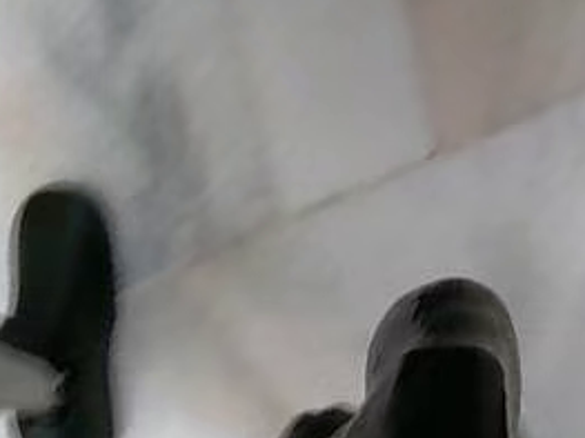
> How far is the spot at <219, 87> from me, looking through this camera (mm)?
The depth is 666 mm.
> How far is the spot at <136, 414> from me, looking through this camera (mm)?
The depth is 689 mm.
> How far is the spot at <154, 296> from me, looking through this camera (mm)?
The depth is 682 mm.
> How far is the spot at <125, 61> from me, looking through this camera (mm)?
The depth is 682 mm.
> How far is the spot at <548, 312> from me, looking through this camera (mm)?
The depth is 617 mm.
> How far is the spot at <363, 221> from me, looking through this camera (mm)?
The depth is 645 mm.
